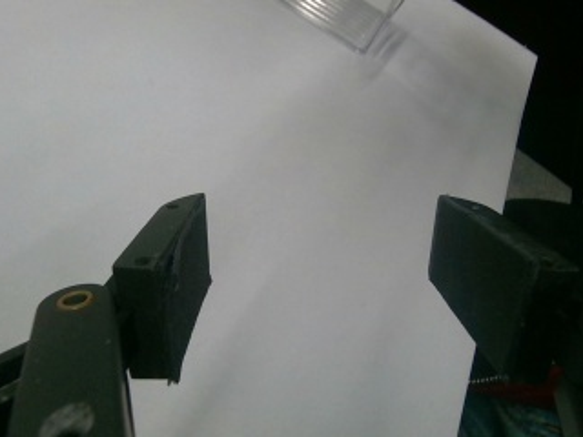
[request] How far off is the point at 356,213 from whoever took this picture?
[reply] The camera's distance to the point at 356,213 comes out to 251 mm.
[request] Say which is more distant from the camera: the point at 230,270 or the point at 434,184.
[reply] Comparing the point at 434,184 and the point at 230,270, the more distant object is the point at 434,184.
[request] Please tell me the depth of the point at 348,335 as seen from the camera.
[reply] The point at 348,335 has a depth from the camera of 204 mm.
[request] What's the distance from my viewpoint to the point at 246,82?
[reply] The camera's distance to the point at 246,82 comes out to 279 mm.
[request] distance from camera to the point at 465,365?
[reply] The distance from the camera to the point at 465,365 is 221 mm.
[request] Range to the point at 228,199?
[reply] The range from the camera to the point at 228,199 is 221 mm.
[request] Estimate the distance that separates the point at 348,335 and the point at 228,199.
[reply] The point at 228,199 lies at a distance from the point at 348,335 of about 98 mm.
